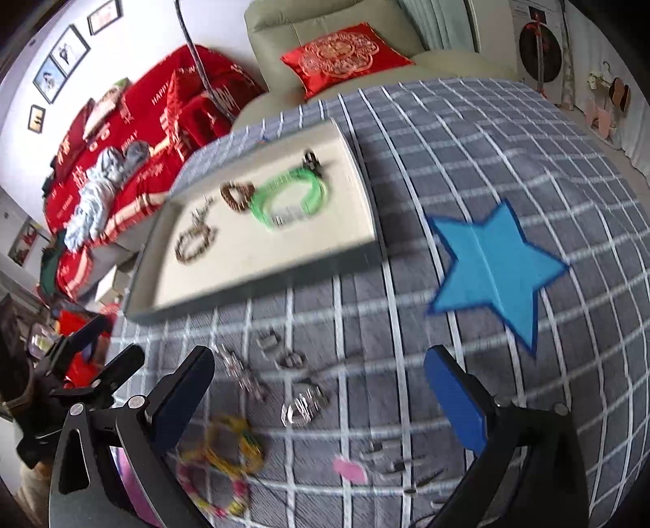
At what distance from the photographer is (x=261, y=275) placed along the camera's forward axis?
0.590ft

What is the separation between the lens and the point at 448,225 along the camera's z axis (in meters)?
0.182

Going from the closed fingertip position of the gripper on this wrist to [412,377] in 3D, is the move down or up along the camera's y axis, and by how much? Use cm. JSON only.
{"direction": "down", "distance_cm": 2.6}

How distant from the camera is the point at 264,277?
181mm

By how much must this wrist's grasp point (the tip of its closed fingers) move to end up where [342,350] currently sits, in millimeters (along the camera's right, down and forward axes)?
(15, 14, 37)

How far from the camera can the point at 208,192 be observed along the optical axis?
34.2 centimetres

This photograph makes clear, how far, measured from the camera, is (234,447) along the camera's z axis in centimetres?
15.3

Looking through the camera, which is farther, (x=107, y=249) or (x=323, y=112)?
(x=107, y=249)

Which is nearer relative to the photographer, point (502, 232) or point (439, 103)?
point (502, 232)

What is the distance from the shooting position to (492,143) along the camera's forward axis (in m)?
0.202

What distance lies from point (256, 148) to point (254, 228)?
13.2 centimetres

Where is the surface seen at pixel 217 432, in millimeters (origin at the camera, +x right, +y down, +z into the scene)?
(-82, 126, 163)

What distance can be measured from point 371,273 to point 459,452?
14.3cm

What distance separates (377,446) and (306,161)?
271 millimetres

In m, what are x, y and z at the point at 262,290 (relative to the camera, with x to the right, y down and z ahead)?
(-0.045, 0.011, 0.200)

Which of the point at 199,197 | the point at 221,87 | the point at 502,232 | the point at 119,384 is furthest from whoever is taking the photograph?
the point at 221,87

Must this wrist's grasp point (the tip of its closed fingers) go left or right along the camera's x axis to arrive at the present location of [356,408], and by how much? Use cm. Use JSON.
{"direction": "right", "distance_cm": 2.4}

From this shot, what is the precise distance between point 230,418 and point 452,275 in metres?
0.199

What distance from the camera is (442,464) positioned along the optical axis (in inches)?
4.12

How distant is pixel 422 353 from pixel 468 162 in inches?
7.82

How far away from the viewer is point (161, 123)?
1.115 meters

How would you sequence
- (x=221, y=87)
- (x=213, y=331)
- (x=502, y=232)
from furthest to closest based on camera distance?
(x=221, y=87) → (x=213, y=331) → (x=502, y=232)

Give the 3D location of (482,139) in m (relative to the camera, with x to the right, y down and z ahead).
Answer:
(0.191, -0.161, 0.210)

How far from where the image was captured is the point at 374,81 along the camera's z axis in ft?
1.913

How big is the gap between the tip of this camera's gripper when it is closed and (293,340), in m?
0.058

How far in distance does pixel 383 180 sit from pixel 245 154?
193 millimetres

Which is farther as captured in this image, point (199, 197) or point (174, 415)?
point (199, 197)
